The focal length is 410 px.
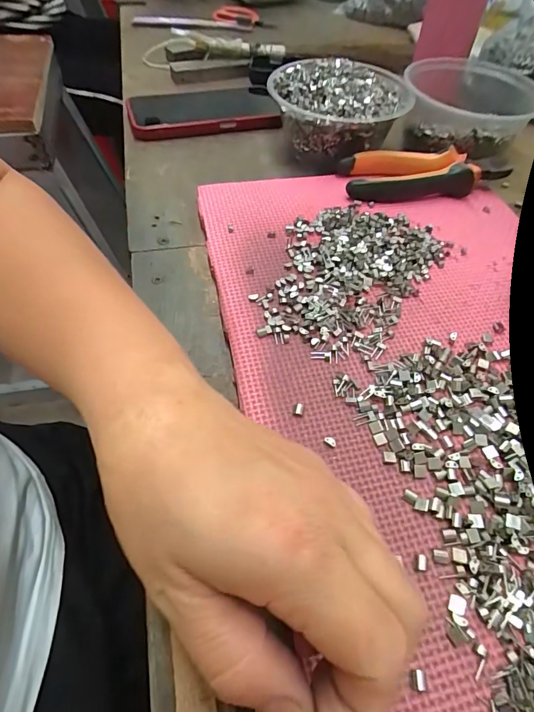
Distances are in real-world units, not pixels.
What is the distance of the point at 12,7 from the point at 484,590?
123.1 cm

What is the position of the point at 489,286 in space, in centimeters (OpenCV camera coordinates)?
(16.7, -5.2, 30.4)

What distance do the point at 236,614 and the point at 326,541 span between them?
0.035 meters

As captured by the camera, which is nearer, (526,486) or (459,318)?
(526,486)

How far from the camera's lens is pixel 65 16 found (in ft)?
2.986

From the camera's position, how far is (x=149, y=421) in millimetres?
140

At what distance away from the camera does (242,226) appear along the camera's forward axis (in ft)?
1.071

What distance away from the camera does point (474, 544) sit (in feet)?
0.630

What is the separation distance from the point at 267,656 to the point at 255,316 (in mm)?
190

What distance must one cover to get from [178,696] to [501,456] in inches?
7.53

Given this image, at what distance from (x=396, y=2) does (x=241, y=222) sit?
0.651 meters

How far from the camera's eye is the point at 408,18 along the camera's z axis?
0.704 metres

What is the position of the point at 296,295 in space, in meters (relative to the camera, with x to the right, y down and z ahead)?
(0.021, -0.042, 0.282)

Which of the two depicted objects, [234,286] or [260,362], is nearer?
[260,362]

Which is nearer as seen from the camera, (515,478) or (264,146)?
(515,478)

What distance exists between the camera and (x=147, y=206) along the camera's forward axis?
0.363 m

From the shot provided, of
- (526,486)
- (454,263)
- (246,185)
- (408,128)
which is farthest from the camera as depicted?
(408,128)

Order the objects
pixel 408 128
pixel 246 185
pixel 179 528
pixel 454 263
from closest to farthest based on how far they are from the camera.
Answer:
pixel 179 528 → pixel 454 263 → pixel 246 185 → pixel 408 128

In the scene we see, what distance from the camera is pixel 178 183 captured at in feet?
1.259

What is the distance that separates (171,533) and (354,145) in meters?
0.381

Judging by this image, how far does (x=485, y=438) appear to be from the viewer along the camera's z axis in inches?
8.86

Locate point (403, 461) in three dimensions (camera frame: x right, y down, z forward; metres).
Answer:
(0.072, 0.056, 0.214)

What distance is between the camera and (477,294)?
0.298 meters
